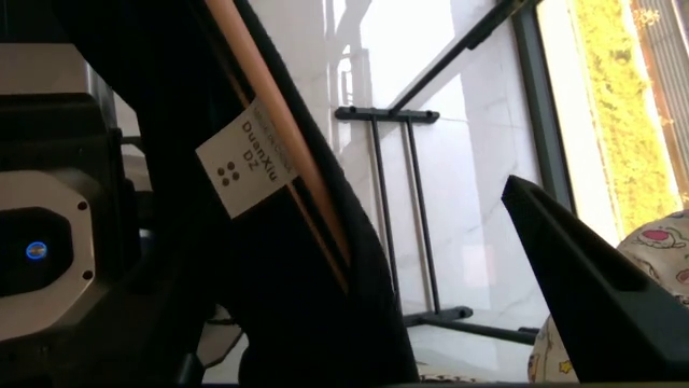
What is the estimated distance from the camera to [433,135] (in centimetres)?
93.2

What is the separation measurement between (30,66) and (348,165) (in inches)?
26.20

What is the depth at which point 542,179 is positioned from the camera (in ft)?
3.249

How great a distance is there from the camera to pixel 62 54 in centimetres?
32.6

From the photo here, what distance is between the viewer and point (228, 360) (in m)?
0.702

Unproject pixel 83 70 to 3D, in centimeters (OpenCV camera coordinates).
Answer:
(-24.8, -11.9, 32.8)

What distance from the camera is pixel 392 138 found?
915 millimetres

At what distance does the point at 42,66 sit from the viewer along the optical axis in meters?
0.319

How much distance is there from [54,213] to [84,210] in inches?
0.94

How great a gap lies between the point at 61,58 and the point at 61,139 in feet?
0.250

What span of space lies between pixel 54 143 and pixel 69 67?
0.074 metres

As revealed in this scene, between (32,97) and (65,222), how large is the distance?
0.122m

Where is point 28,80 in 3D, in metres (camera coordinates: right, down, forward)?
(-0.289, -0.105, 0.314)

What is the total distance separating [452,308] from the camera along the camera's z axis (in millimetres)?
848

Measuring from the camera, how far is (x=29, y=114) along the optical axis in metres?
0.317

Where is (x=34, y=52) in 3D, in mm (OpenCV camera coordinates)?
(-288, -133, 320)

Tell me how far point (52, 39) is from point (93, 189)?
0.150 meters

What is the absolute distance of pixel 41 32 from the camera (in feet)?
1.064
